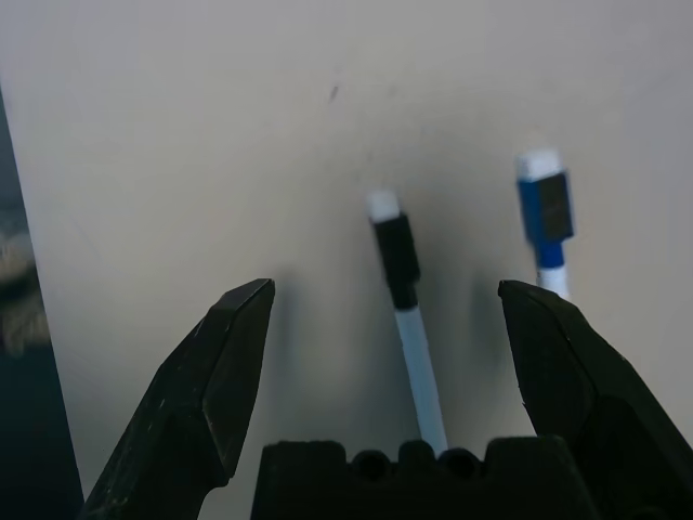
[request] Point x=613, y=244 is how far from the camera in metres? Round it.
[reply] Around 0.16 m
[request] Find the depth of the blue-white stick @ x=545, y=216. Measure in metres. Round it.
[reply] Around 0.15 m
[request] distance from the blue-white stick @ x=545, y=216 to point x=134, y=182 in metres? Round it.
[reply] Around 0.14 m
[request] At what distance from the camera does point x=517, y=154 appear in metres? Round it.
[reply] Around 0.15 m
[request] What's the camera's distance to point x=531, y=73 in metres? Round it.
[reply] Around 0.14 m
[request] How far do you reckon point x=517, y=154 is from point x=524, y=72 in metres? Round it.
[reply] Around 0.03 m
